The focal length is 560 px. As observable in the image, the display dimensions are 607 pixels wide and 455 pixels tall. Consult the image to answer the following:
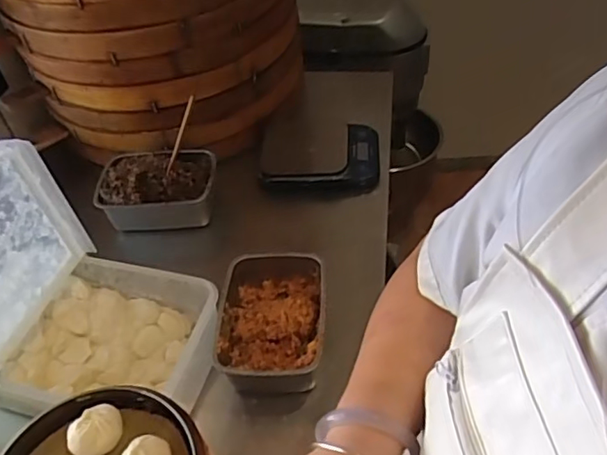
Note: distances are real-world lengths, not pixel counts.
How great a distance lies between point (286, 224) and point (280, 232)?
20 millimetres

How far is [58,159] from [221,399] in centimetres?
57.3

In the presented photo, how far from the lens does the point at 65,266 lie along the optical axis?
0.726 meters

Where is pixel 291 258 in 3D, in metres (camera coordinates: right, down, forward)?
(-0.017, 0.043, 0.775)

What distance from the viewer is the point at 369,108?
1.097m

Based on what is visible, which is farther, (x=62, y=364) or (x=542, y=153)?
(x=62, y=364)

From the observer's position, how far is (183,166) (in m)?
0.919

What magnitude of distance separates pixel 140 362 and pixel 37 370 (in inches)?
4.78

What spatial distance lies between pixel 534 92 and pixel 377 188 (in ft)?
3.455

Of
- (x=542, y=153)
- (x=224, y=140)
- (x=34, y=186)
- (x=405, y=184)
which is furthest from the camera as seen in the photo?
(x=405, y=184)

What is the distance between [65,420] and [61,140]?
658mm

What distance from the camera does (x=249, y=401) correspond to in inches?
27.29

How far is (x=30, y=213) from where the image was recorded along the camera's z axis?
660mm

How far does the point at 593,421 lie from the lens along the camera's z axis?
0.244 metres

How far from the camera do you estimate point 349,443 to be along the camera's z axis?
1.181 feet

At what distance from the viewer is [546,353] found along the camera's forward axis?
27.4 cm

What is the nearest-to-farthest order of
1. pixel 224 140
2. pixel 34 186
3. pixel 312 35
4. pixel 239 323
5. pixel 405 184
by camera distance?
pixel 34 186
pixel 239 323
pixel 224 140
pixel 312 35
pixel 405 184

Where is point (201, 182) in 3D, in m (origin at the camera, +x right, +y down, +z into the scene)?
(-0.167, -0.073, 0.916)

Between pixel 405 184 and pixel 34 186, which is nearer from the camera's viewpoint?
pixel 34 186

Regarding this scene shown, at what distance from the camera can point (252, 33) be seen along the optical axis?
0.903m

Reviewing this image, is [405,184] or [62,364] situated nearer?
[62,364]

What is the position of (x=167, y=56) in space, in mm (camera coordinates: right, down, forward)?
(-210, -263, 863)

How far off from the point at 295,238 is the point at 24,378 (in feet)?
1.366
